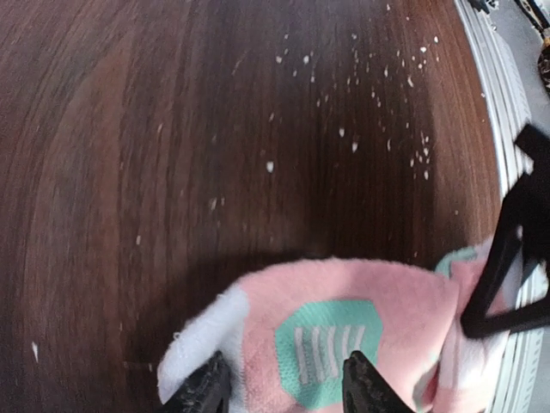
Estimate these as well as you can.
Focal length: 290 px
Is the surface at (316, 58) further away from the camera than the surface at (180, 285)?
a: No
b: Yes
-> b
What is the distance between the camera and the surface at (357, 83)?
a: 0.224 m
b: 0.087 m
c: 0.140 m
d: 0.054 m
-> c
Compared with the surface at (279, 368), is the surface at (279, 85) farther from the camera?
a: No
b: Yes
-> b
What depth does the camera see the surface at (131, 38) at?
a: 0.207 m
b: 0.096 m
-> b
what is distance of the surface at (177, 191) to the camera
a: 0.060 m
b: 0.022 m
c: 0.036 m
d: 0.099 m
-> d
